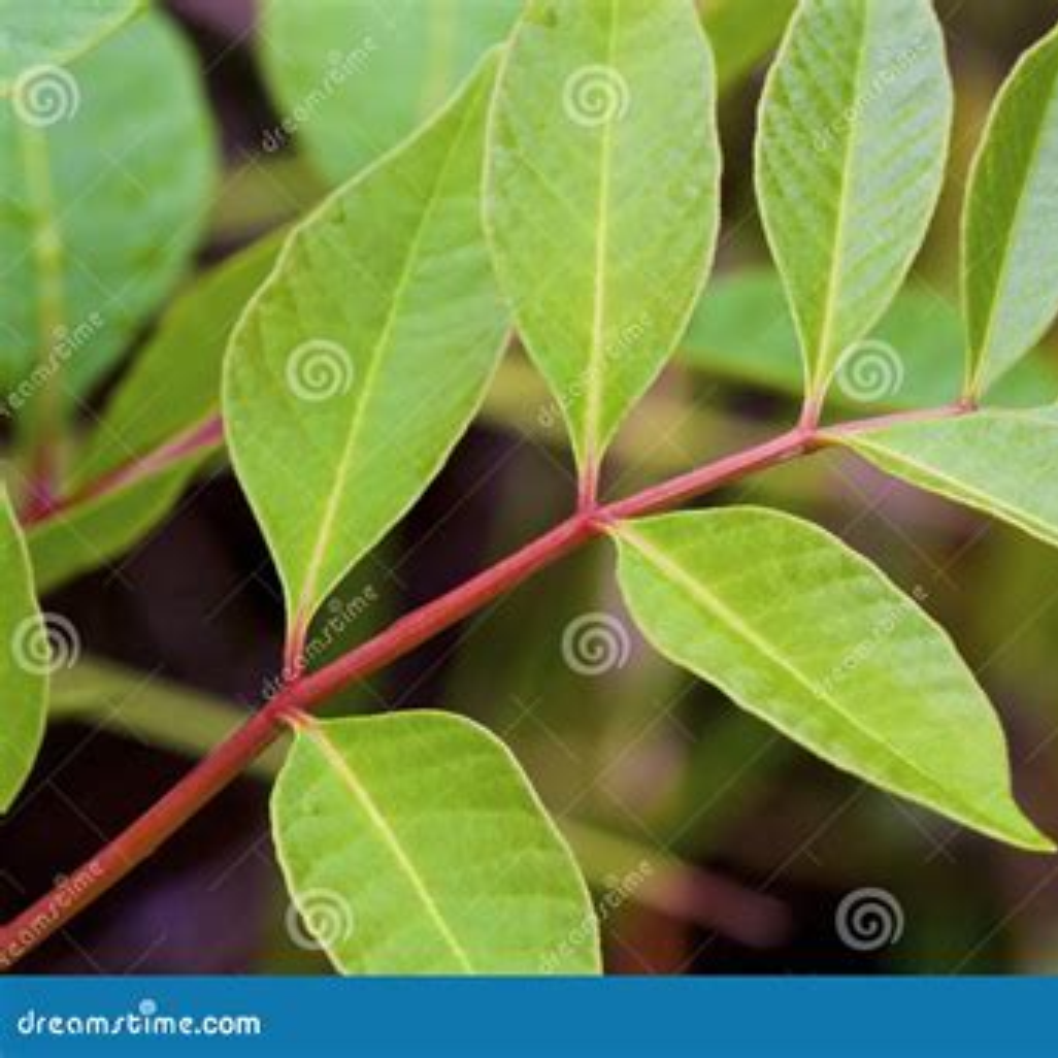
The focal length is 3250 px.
Tell me the distance from the viewpoint to the green leaflet at (366, 354).
a. 206 millimetres
b. 390 millimetres
c. 739 millimetres
d. 1399 millimetres
b.
Is the spot at pixel (542, 205) in excess of 500 millimetres from the lens?
a. Yes
b. No
b.
800 millimetres: is the spot at pixel (313, 109) farther than that from the camera?
a. Yes
b. No
b.
Give me the depth of the spot at pixel (32, 682).
a. 378 millimetres
b. 578 millimetres
c. 248 millimetres
d. 882 millimetres
a.
Depth reading at the spot at pixel (156, 422)?
a. 476 millimetres
b. 859 millimetres
a.
distance the spot at pixel (313, 109) and the green leaflet at (366, 354)
a. 91 millimetres
b. 34 millimetres
c. 148 millimetres
d. 56 millimetres
a.
Give an estimate of the distance between the spot at pixel (156, 422) and the spot at pixel (32, 682).
a. 103 millimetres
b. 55 millimetres
a.
